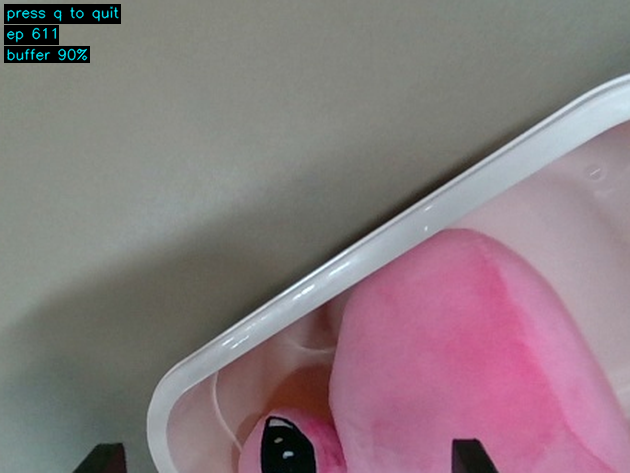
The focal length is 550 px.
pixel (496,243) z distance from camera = 10.4 in
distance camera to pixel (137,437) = 18.9 in
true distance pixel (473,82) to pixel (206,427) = 10.0 in
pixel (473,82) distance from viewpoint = 12.7 in
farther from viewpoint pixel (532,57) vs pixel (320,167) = pixel (320,167)
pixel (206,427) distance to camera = 12.5 in
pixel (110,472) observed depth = 5.4 in
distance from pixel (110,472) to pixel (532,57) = 11.5 in
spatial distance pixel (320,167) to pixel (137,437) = 11.7 in
